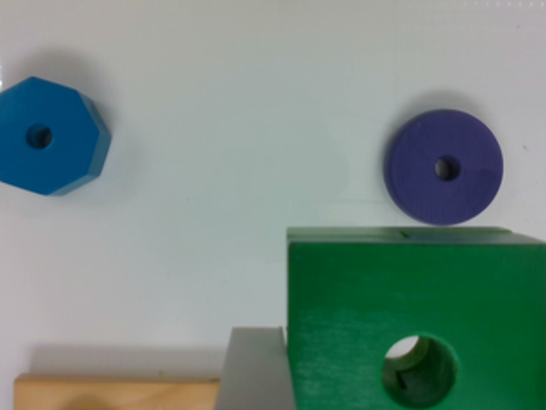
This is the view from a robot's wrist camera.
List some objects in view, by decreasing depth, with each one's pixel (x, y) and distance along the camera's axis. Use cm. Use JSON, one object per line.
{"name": "purple round block", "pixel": [444, 166], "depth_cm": 36.0}
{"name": "wooden block", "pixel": [31, 392], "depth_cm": 34.0}
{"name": "blue heptagonal block", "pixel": [53, 139], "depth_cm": 33.3}

